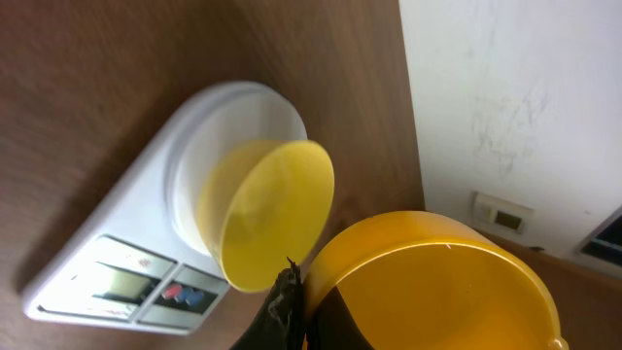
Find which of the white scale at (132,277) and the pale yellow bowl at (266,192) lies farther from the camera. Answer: the pale yellow bowl
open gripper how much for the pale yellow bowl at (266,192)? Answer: 0.113 meters
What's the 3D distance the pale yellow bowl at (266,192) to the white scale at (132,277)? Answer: 0.118 meters
